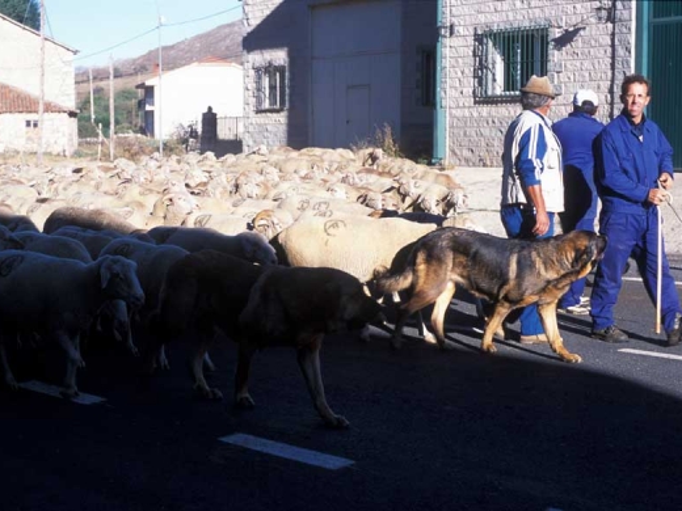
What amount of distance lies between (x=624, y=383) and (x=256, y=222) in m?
5.34

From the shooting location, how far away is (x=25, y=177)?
2596 centimetres

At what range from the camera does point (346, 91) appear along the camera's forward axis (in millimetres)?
33942

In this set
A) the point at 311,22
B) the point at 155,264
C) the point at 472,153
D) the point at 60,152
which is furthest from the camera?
the point at 60,152

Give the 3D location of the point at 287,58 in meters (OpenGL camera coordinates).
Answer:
(-1.63, 6.06, -35.73)

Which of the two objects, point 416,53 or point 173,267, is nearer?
point 173,267

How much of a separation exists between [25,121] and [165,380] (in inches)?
2414

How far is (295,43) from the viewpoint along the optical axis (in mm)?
35486

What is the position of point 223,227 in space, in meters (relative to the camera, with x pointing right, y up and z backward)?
(-1.24, 0.30, -12.30)

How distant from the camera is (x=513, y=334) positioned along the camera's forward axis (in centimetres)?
968

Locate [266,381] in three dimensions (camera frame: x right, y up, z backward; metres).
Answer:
(-0.50, -0.85, -7.81)

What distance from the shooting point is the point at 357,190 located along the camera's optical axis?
722 inches

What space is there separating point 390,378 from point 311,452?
1946 millimetres

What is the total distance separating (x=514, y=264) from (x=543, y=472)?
3009 millimetres

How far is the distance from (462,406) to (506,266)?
177cm

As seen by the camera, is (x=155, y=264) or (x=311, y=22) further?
(x=311, y=22)

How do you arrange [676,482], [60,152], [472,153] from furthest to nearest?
[60,152] → [472,153] → [676,482]

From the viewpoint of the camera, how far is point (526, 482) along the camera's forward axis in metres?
5.55

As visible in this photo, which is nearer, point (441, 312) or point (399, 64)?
point (441, 312)

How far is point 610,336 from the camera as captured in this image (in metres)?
9.18

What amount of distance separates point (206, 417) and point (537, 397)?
6.77 feet

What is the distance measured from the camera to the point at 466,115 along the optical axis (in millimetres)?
27570

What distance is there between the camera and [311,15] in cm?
3484
